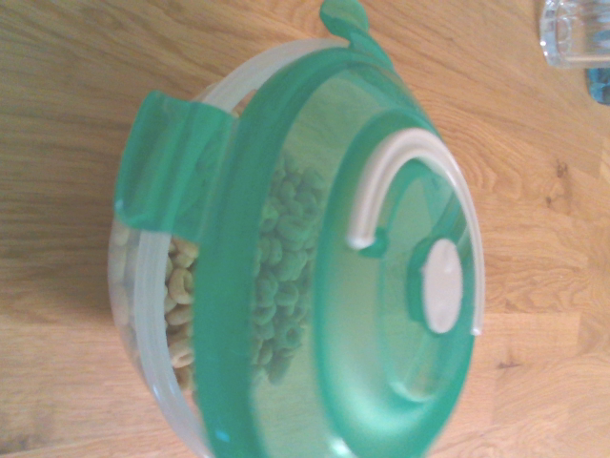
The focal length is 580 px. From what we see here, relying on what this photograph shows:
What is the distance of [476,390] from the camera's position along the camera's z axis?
0.492 meters

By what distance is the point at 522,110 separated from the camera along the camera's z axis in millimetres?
515

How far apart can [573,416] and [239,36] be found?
0.606 meters

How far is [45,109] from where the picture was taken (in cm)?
22.7

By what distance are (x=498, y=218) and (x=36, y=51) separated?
38.7 centimetres

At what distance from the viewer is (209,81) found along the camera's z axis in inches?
10.98

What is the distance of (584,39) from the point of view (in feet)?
1.642

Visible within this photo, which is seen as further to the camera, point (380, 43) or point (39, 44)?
point (380, 43)

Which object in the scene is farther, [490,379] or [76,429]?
[490,379]

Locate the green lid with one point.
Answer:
(372, 277)

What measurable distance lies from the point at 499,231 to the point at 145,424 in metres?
0.343

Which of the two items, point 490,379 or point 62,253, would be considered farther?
point 490,379

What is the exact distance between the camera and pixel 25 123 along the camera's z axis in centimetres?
22.2

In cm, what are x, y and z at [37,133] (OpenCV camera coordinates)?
(-10.4, -3.5, 22.6)

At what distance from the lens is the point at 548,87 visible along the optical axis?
0.552 metres

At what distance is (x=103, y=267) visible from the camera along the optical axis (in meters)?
0.249

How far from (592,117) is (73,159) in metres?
0.583

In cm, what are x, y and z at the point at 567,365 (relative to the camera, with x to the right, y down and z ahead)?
(28.9, 15.7, 64.5)
